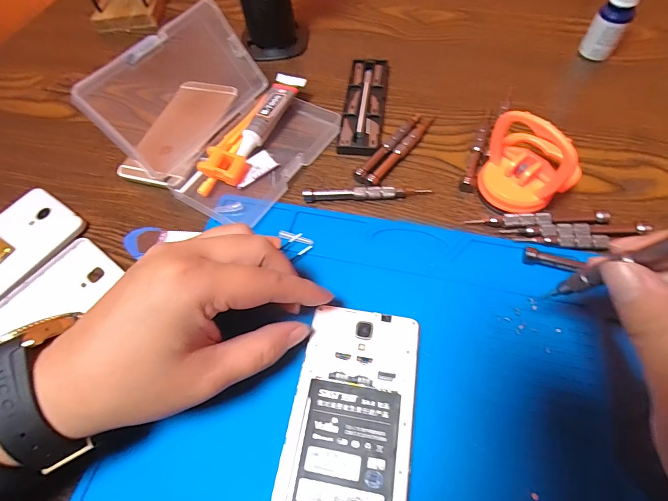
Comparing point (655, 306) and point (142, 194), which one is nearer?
point (655, 306)

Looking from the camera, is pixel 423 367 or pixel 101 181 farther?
pixel 101 181

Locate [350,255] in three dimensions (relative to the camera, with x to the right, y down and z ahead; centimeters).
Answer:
(1.2, 0.4, 26.9)

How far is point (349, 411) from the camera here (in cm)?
21.4

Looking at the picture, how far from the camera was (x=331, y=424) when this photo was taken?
0.211 meters

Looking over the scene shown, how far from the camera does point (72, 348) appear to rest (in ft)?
0.563

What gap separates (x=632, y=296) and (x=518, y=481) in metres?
0.118

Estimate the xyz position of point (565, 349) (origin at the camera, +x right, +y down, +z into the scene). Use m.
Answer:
(0.144, 0.062, 0.222)

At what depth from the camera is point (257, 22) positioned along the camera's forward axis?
384 mm

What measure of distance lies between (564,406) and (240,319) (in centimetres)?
19.4

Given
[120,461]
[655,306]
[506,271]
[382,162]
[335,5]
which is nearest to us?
[655,306]

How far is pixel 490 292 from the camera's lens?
248mm

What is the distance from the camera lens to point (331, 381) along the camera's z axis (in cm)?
22.0

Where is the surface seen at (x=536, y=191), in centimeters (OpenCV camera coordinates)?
(15.1, -4.4, 26.6)

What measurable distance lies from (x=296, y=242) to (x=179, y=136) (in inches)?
6.70

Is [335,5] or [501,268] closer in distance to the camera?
[501,268]

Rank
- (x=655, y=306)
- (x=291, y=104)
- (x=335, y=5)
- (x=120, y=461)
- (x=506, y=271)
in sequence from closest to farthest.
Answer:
(x=655, y=306)
(x=120, y=461)
(x=506, y=271)
(x=291, y=104)
(x=335, y=5)

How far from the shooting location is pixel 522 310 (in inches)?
9.47

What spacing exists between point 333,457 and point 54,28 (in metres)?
0.668

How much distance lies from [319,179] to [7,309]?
26.3cm

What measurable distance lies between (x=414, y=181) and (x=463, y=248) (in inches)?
2.98

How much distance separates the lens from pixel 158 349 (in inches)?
6.55

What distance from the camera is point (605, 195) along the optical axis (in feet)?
0.926
